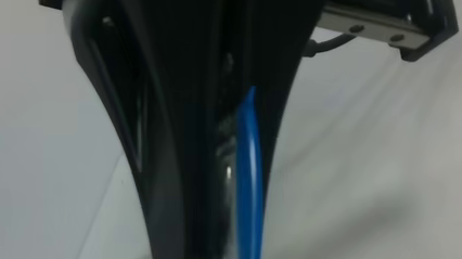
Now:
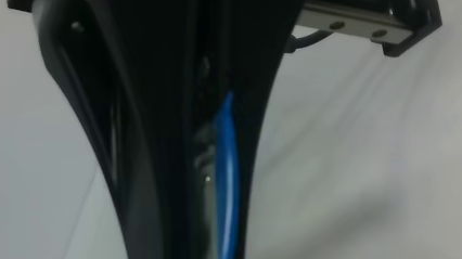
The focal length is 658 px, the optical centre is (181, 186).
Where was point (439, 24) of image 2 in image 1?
[456, 30]
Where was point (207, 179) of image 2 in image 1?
[228, 169]
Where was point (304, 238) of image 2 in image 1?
[317, 239]
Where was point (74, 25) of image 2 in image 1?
[105, 20]
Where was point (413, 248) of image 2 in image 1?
[424, 251]
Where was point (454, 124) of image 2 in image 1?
out of view
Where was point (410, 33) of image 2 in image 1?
[427, 38]
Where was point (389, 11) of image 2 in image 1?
[408, 17]
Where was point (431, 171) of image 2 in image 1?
[443, 177]
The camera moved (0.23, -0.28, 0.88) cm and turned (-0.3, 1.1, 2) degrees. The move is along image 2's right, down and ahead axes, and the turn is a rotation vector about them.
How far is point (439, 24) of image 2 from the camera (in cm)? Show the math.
In image 1: (456, 30)
Lens distortion: small
With the camera's turn undone = (456, 30) rotated by (0.3, -1.1, -2) degrees = (436, 18)
Parallax in y = 18 - 24 = -6 px, too small to triangulate
Depth: about 18.3 cm
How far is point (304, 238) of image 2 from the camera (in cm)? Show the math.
In image 1: (317, 239)
Lens distortion: small
With the camera's turn undone = (317, 239) rotated by (0.3, -1.1, -2) degrees = (306, 231)
Parallax in y = 231 - 238 = -7 px, too small to triangulate
Depth: about 30.5 cm
